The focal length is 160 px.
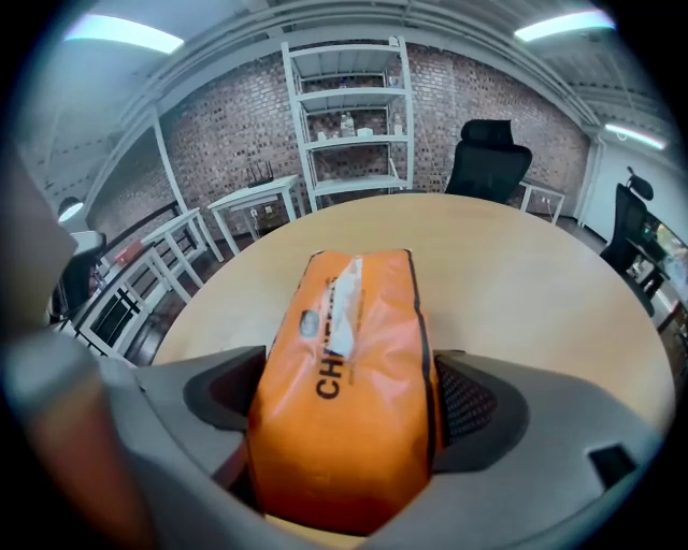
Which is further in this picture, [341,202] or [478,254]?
[341,202]

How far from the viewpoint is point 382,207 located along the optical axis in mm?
424

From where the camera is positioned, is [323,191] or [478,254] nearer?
[478,254]

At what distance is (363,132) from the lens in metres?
1.14

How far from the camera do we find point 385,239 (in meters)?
0.29

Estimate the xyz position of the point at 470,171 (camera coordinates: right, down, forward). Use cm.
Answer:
(69.9, -56.9, 69.7)

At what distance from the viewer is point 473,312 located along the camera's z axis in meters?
0.15

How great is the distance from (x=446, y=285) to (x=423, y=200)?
14.85 inches

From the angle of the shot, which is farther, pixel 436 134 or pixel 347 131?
pixel 436 134

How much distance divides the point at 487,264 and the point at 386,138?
1.41 metres

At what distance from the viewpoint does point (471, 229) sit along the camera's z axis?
0.960 ft

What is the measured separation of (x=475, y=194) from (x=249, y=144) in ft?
7.55

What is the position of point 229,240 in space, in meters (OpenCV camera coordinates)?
(-1.165, -0.313, 1.385)

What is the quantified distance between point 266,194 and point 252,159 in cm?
99.2

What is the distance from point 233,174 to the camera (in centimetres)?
165.8

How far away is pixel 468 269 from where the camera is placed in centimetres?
20.6

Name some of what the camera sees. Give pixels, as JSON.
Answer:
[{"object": "bag", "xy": [355, 313]}]

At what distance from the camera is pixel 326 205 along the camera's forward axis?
6.546 ft
